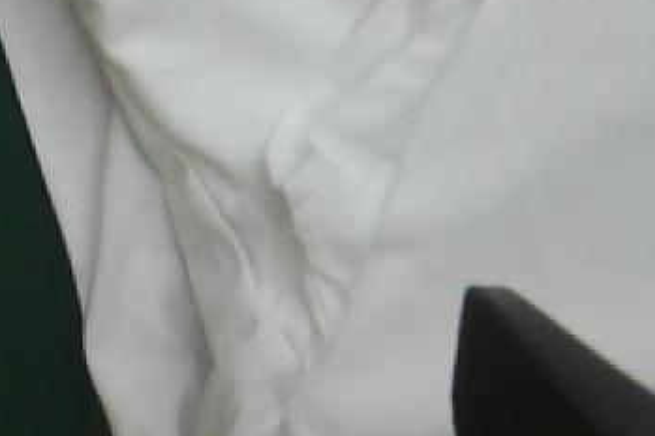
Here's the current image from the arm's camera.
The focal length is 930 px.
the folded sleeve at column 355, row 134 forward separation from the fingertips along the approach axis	16.3 cm.
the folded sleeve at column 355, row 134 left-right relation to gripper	Right.
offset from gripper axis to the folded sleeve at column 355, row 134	Right by 4.9 cm / down by 3.7 cm.
